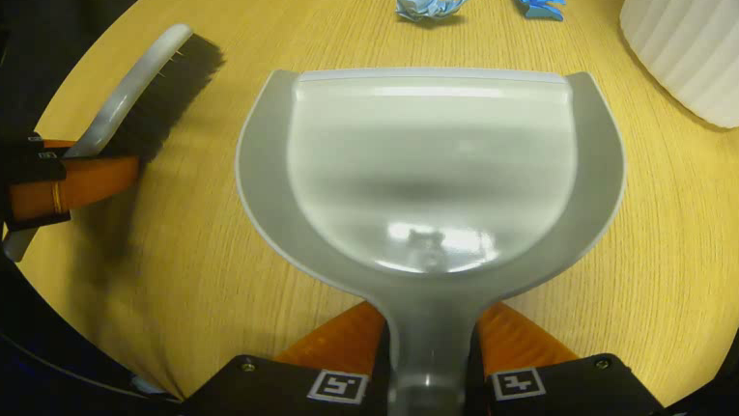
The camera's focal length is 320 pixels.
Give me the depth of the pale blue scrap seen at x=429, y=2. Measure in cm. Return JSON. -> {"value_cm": 18.5}
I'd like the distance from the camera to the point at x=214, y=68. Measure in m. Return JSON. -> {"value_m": 0.230}
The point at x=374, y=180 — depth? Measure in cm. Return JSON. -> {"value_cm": 16.5}
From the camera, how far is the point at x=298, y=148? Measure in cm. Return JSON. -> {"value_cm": 17.6}
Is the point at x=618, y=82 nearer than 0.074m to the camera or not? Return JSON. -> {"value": false}
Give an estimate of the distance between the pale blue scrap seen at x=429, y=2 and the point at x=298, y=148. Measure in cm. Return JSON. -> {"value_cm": 16.1}
